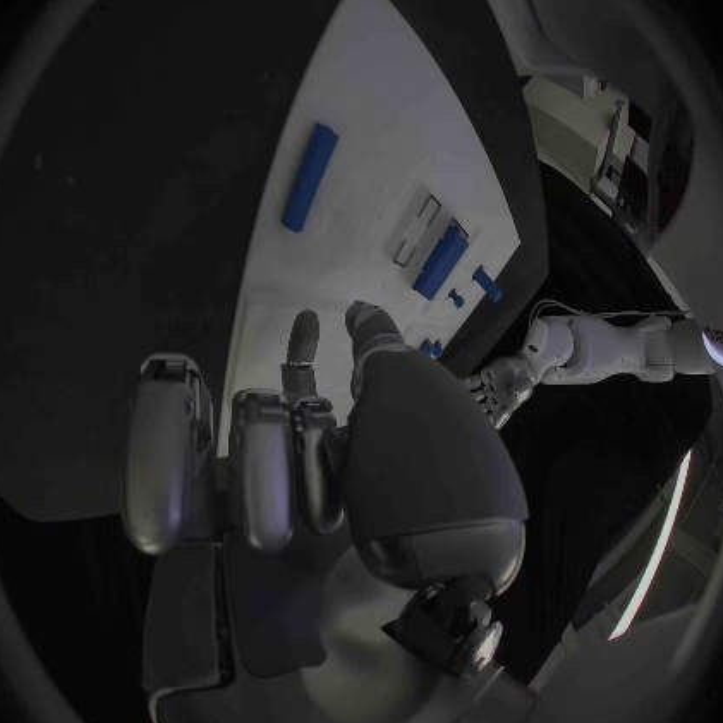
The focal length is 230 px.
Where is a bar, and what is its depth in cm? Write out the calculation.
Location: (309, 177)
Endpoints: (288, 227), (329, 127)
Size in the image = sqrt((329 - 288)^2 + (227 - 127)^2) = 108 px
Real size: about 4.9 cm
Distance from the camera = focal length * real size / size in the image = 230 * 4.9 / 108 = 10.4 cm
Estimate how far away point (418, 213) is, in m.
0.16
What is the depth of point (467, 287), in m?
0.30
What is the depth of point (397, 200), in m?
0.16
